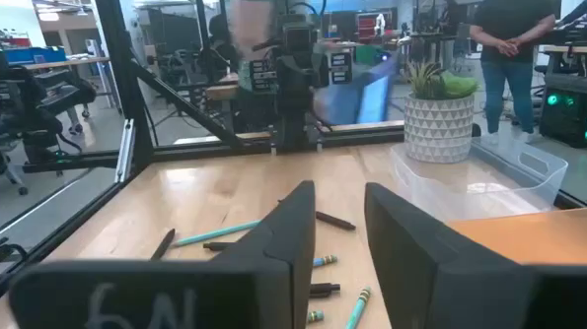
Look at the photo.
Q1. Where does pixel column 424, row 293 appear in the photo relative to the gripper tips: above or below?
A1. below

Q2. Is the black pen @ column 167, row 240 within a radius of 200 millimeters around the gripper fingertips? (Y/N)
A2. N

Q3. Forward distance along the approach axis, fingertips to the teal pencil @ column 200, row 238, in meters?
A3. about 0.267 meters

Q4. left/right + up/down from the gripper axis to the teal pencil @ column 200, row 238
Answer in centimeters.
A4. left by 15.7 centimeters, then down by 21.1 centimeters

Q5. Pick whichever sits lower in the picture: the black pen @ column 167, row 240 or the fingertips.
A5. the black pen @ column 167, row 240

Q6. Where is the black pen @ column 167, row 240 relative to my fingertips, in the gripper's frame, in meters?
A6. left by 0.202 meters, then down by 0.212 meters, then forward by 0.264 meters

